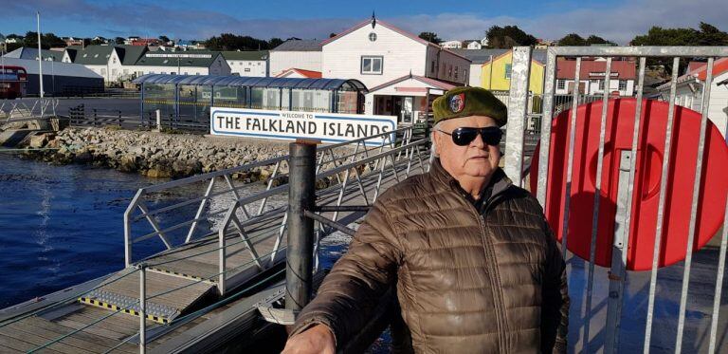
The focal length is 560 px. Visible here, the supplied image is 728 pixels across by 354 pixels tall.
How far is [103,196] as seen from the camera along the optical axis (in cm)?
2078

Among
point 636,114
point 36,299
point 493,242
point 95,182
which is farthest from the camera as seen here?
point 95,182

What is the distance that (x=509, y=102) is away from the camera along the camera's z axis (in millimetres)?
3082

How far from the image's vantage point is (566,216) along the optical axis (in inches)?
115

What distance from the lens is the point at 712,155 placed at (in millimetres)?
2738

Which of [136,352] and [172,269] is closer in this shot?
[136,352]

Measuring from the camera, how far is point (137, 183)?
23.8m

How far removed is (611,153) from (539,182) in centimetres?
39

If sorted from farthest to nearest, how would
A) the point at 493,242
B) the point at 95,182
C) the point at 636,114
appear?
the point at 95,182
the point at 636,114
the point at 493,242

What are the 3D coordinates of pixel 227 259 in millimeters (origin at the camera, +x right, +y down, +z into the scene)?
(-1894, 1149, 7758)

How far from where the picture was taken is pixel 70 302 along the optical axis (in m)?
6.32

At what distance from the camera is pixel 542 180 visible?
2980 millimetres

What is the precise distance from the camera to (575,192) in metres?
3.03

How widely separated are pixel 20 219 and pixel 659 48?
18722mm

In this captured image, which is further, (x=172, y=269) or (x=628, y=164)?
(x=172, y=269)

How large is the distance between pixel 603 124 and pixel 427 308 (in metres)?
1.44

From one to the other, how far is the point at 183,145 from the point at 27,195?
8.23 meters

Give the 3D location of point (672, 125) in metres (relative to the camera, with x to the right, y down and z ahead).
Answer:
(1.52, -0.25, 2.74)

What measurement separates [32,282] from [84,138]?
21985 millimetres

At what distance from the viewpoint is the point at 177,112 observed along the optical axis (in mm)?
30734

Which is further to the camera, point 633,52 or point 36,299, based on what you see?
point 36,299

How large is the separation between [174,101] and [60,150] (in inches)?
260

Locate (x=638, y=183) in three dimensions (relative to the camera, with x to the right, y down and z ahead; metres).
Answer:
(1.44, 0.03, 2.92)
